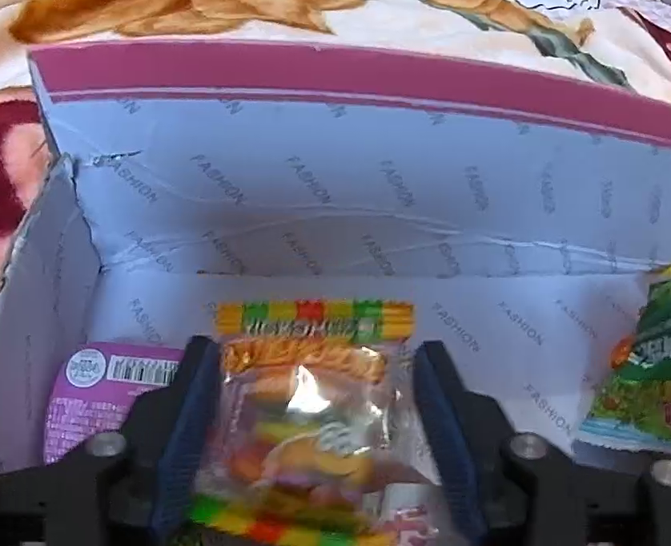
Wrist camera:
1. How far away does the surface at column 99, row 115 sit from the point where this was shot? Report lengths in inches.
It's 4.5 inches away.
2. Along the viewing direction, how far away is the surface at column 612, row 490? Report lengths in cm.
I'd estimate 7.1 centimetres.
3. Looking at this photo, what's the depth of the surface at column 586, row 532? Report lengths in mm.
I'd estimate 60 millimetres.
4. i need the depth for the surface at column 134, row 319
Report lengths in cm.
15.5 centimetres, roughly.
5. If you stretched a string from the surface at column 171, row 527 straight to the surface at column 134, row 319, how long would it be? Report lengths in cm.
Straight line: 9.6 centimetres.
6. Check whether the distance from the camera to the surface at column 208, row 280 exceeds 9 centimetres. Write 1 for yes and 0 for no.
1
